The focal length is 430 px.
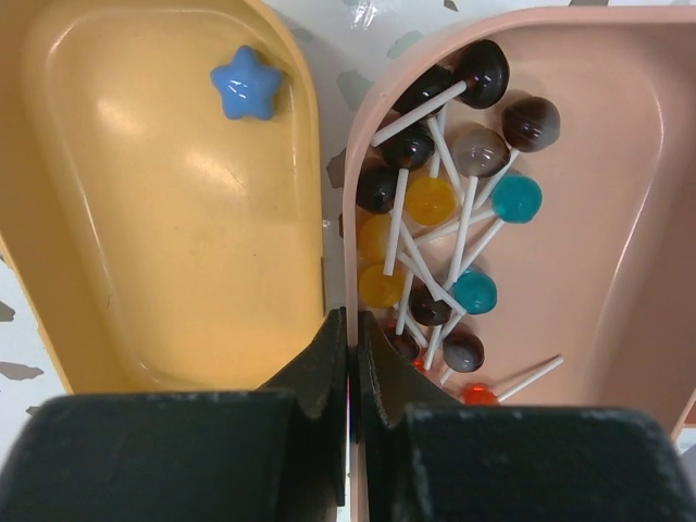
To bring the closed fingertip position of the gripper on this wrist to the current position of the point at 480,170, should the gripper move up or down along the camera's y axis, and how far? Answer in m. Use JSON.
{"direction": "up", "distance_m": 0.053}

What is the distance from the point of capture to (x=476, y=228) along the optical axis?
0.556 ft

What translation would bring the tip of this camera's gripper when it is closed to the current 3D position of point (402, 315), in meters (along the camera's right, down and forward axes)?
(0.021, 0.003, 0.033)

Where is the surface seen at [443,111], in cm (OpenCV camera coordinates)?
(2.9, -5.2, 14.3)

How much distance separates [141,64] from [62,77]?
0.089ft

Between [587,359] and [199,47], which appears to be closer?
[199,47]

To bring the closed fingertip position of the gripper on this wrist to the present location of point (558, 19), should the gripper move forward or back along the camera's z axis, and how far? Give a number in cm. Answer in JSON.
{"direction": "back", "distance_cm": 4.9}

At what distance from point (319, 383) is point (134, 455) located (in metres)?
0.053

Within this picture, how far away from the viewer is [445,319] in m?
0.182

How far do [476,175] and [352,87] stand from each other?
5.6 cm

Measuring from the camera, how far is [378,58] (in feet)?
0.507

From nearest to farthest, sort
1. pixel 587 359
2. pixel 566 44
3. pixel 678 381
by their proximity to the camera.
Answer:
pixel 566 44, pixel 678 381, pixel 587 359

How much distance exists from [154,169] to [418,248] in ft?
0.355

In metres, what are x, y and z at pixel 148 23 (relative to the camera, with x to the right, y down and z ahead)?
(-0.068, -0.080, 0.138)

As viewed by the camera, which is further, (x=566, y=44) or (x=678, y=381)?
(x=678, y=381)

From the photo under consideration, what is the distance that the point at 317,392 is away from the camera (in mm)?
78

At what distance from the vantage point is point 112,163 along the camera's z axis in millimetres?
161

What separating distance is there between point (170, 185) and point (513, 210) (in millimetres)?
133

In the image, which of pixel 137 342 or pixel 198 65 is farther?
pixel 137 342

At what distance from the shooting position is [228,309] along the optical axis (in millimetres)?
202

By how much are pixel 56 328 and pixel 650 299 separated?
0.236 m

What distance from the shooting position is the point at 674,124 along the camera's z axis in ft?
0.499

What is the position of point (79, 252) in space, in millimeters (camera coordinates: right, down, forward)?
(-112, -6, 171)

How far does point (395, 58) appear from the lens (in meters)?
0.154

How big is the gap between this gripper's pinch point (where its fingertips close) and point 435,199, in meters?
0.053

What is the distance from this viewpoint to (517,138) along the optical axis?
0.476 feet

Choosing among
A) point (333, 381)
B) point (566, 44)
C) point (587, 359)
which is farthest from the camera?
point (587, 359)
